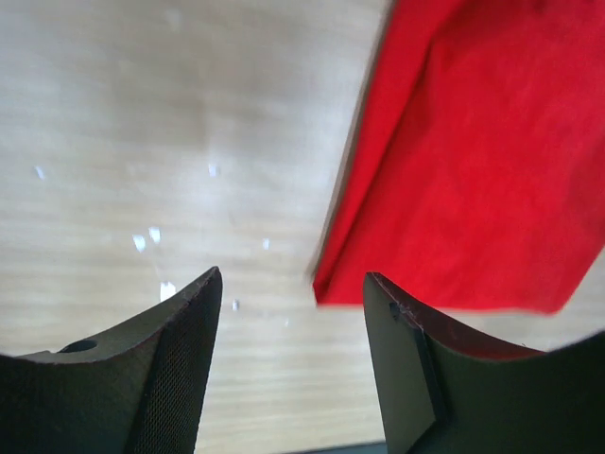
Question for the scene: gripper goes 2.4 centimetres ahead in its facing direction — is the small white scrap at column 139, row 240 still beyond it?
Yes.
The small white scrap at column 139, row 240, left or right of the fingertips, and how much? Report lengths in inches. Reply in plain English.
Compared with the fingertips, the small white scrap at column 139, row 240 sits off to the side by 3.5 inches to the left.
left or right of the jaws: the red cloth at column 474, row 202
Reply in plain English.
For alignment with the red cloth at column 474, row 202, the direction of travel is right.
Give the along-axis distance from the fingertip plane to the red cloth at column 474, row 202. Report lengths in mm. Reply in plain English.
Measured along the approach axis, the fingertips are short of the red cloth at column 474, row 202 by 87 millimetres.
